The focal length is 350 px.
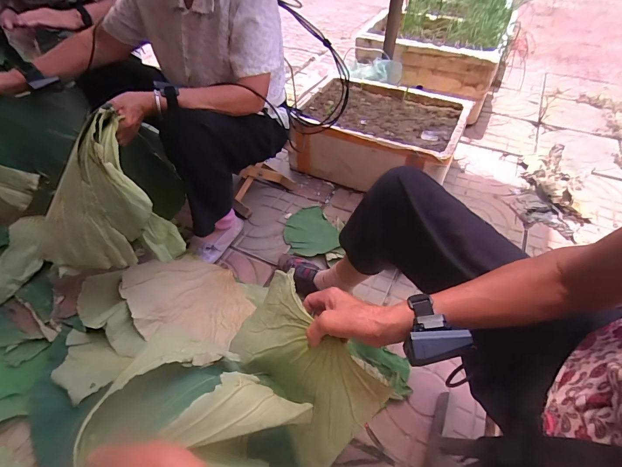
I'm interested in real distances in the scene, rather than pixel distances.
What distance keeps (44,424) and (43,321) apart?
24.4 centimetres

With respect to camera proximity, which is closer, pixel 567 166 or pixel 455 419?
pixel 455 419

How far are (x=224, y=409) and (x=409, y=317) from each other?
9.08 inches

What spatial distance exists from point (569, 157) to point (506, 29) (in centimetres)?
52.7

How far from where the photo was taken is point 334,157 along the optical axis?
3.643 feet

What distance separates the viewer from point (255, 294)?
93.0cm

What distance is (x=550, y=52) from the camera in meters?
1.814

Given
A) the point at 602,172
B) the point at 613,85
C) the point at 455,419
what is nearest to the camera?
the point at 455,419

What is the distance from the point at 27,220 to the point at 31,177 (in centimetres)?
23.5

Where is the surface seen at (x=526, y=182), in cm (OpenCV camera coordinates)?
(74.4, -17.6, 119.7)

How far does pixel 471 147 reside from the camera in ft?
4.378

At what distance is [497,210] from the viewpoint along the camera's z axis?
1113mm

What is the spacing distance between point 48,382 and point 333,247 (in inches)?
28.04

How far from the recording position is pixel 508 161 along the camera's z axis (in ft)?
4.247

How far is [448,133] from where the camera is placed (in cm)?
108.3

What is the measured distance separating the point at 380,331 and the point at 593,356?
210mm

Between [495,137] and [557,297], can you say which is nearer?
[557,297]

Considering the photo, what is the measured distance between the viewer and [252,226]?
1076 millimetres

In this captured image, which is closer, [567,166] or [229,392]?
[229,392]

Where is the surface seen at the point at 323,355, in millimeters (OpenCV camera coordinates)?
(17, 164, 467)

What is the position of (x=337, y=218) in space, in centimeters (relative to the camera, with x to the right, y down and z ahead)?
(8.4, -4.7, 108.1)

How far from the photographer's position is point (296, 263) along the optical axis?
0.939 m

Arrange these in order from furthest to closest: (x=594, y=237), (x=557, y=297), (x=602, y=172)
(x=602, y=172), (x=594, y=237), (x=557, y=297)
